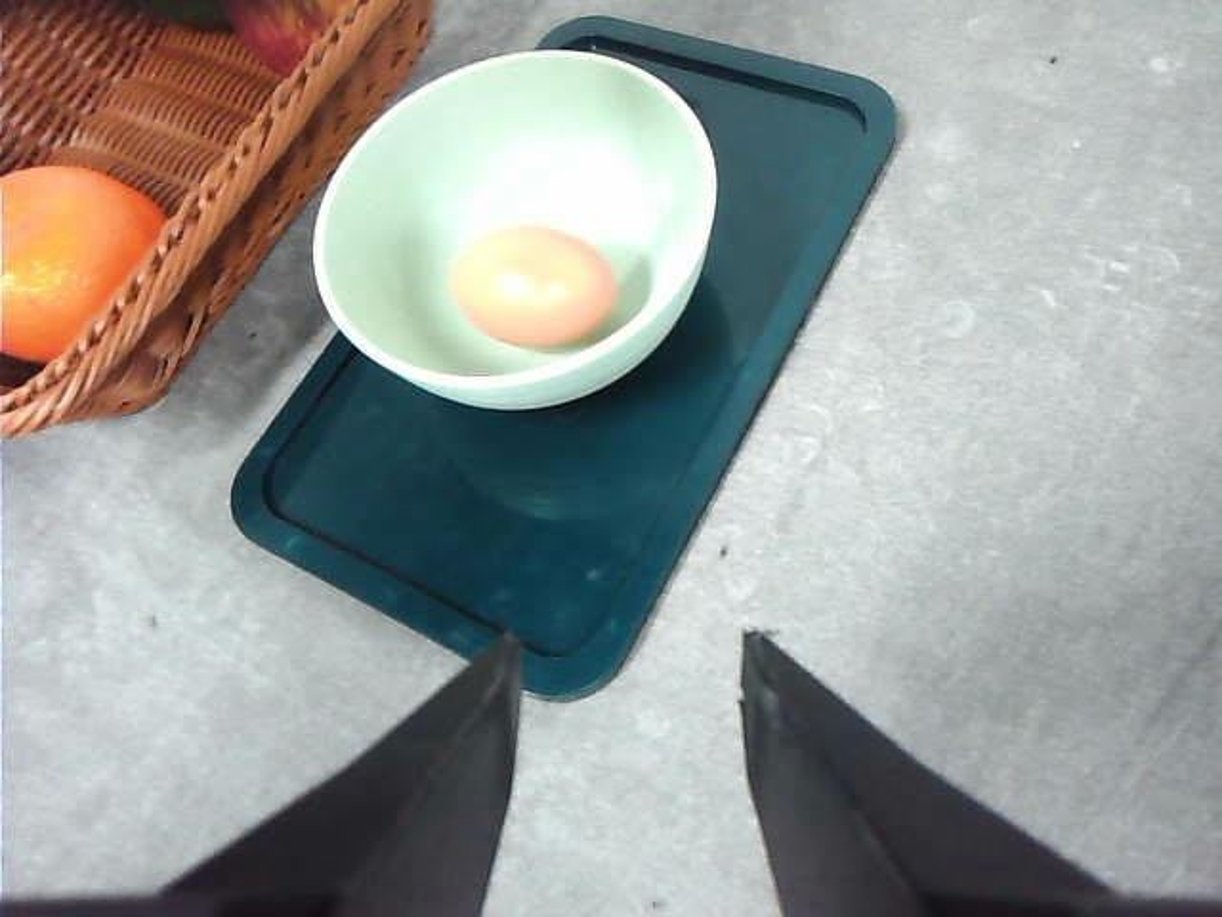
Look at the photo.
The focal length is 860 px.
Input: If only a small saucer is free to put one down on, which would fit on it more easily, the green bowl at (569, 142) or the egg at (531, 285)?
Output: the egg
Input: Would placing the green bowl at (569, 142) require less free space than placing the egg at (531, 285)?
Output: no
